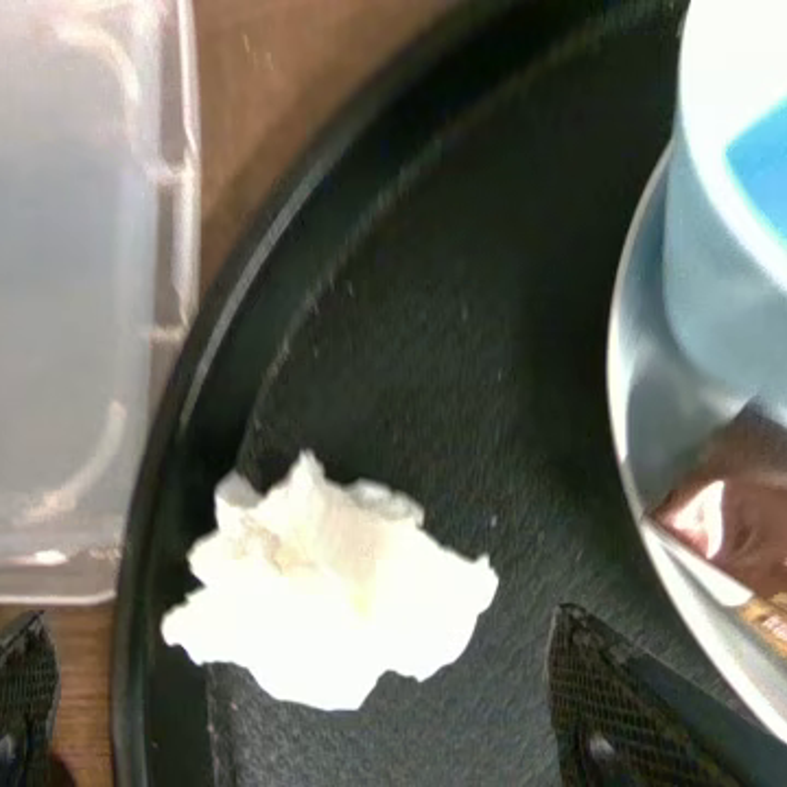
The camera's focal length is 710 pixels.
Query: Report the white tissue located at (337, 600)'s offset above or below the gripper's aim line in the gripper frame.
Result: Down by 26 millimeters
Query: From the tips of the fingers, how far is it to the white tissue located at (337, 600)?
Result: About 46 millimeters
